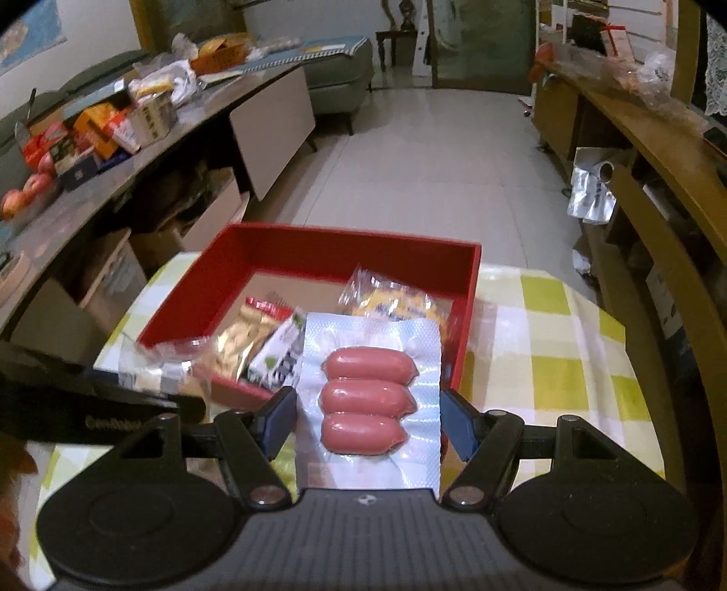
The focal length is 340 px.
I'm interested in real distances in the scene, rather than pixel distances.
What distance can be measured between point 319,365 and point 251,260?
0.297 meters

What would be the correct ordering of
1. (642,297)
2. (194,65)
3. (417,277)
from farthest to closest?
1. (194,65)
2. (642,297)
3. (417,277)

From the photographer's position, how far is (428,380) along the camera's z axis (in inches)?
5.85

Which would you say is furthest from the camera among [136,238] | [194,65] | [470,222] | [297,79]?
[194,65]

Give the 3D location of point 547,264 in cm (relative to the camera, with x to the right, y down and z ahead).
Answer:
(44.8, -12.5, 74.7)

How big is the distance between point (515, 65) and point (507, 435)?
259.9 cm

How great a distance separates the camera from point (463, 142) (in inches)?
48.57

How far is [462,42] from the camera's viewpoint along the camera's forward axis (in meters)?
1.704

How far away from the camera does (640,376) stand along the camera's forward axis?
39.7 cm

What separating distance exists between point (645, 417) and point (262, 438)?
0.357 m

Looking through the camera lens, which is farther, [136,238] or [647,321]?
[136,238]

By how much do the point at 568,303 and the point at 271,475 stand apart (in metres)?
0.366

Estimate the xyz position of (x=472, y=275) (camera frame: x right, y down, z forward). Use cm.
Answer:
(8.8, -3.3, 26.9)

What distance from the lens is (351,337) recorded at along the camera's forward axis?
16.1cm

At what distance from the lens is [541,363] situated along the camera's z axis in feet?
0.938

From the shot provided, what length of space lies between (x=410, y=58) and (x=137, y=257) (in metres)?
2.983

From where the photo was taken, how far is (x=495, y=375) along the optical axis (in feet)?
0.939

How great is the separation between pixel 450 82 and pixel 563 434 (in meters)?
2.511

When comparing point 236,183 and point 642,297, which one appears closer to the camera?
point 642,297

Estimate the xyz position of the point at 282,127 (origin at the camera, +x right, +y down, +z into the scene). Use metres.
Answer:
(-0.267, -0.606, 0.953)

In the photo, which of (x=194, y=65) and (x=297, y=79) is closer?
(x=297, y=79)

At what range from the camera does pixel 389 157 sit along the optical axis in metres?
1.192

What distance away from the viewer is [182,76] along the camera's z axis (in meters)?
0.779
